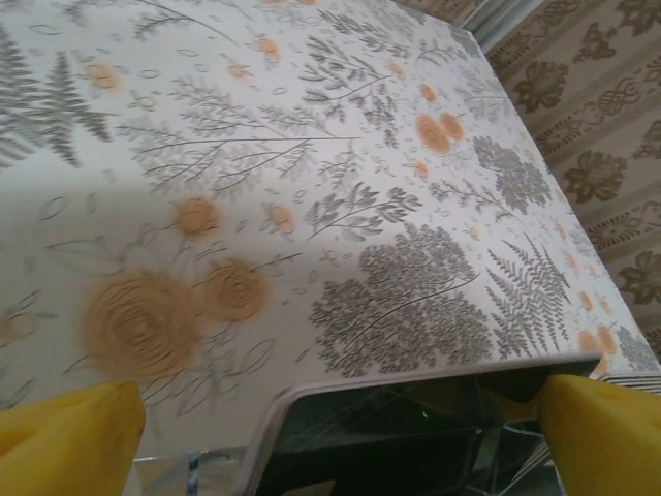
camera to the spot at pixel (180, 166) distance pls
Answer: 19.4 cm
What is the depth value of the spot at pixel (547, 128)?
Answer: 53.0 cm
Distance from camera to the spot at pixel (374, 206): does it exceed 18 cm? Answer yes or no.
Answer: Yes
what's the real distance the spot at pixel (547, 128) to the spot at pixel (119, 86)
Answer: 52.1 cm
Range to the spot at pixel (286, 91)?
Answer: 26.2 cm
what depth is the spot at pixel (119, 86) at
Answer: 19.3 cm
Report the depth value at the spot at pixel (549, 441).
Answer: 8.4 cm
Work out how far the spot at pixel (286, 91) is from the spot at pixel (374, 206).
Answer: 9.4 cm
